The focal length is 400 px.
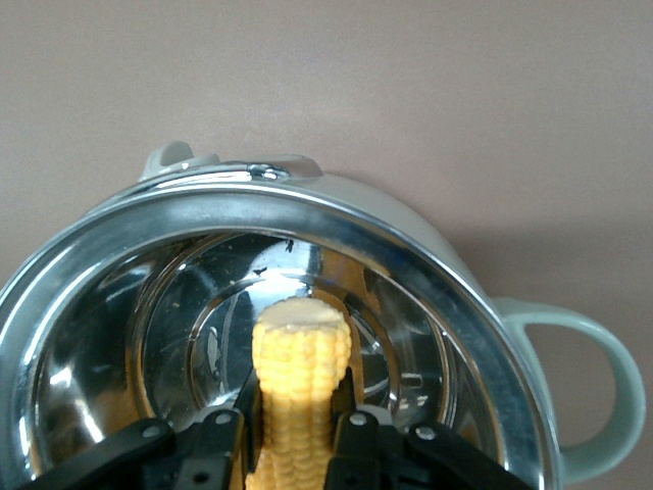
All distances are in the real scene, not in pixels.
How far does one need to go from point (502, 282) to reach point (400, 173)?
98mm

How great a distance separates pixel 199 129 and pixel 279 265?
5.23 inches

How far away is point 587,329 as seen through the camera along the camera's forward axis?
0.16 m

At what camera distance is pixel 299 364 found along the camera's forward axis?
0.13m

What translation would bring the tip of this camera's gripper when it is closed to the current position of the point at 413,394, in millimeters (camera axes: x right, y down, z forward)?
(50, 9, 18)

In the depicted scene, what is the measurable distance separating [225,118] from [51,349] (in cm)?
17.1

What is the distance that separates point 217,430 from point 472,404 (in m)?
0.10

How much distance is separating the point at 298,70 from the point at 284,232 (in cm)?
16.1

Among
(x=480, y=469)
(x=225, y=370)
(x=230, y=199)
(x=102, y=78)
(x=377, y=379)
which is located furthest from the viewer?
(x=102, y=78)

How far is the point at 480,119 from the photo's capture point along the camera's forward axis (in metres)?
0.24

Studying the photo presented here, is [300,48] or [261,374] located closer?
[261,374]

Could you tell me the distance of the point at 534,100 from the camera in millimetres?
238

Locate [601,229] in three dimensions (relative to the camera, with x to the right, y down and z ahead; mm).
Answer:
(171, -11, 245)

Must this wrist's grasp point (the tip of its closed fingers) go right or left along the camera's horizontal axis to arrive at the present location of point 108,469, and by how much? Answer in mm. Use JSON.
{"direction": "left", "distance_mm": 43}

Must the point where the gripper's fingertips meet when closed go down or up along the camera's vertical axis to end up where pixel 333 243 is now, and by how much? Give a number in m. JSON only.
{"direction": "up", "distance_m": 0.061}

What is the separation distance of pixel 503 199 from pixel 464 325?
14.0 cm

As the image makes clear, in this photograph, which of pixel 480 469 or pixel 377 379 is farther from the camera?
pixel 377 379

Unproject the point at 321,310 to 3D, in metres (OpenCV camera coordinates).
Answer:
(-0.003, 0.024, 0.147)

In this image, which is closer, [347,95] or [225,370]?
[225,370]

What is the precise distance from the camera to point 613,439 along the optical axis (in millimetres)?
166

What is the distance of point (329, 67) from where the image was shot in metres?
0.25

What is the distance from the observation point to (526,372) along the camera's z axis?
135 millimetres

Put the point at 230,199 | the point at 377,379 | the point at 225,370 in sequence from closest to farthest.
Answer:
1. the point at 230,199
2. the point at 377,379
3. the point at 225,370

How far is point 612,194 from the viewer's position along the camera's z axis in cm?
24.1

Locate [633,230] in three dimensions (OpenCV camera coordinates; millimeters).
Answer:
(189, -10, 243)

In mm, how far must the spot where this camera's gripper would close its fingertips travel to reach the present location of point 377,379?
43

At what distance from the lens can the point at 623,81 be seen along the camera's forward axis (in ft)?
0.76
